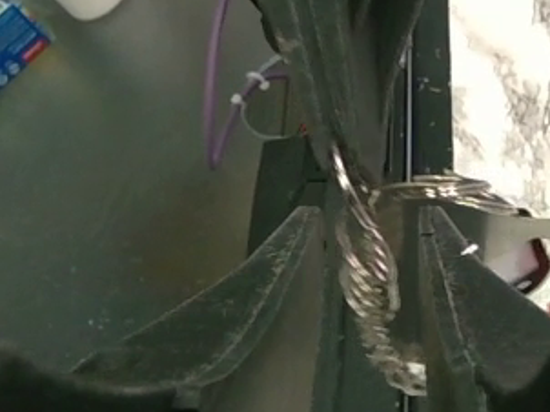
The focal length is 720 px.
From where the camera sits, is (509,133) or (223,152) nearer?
(509,133)

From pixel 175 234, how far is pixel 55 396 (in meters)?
0.571

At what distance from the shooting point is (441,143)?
544mm

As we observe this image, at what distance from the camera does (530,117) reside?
0.517m

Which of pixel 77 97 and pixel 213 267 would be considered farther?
pixel 77 97

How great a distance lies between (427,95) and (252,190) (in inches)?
6.43

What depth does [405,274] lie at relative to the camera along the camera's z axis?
6.79 inches

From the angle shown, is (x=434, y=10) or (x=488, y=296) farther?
(x=434, y=10)

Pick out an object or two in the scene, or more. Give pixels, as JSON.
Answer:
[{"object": "chain", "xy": [372, 267]}]

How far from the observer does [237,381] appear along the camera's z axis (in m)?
0.078

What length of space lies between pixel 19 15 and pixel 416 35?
434 millimetres

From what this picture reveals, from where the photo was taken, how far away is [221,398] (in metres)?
0.071

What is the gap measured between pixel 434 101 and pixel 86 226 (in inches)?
12.65

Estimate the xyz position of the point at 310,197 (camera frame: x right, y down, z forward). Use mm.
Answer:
(29, -7, 569)

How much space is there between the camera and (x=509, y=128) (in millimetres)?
521

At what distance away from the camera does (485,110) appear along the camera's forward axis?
53.9cm

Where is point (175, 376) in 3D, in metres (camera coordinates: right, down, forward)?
(-0.009, 0.016, 0.073)

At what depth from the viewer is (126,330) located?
587 mm
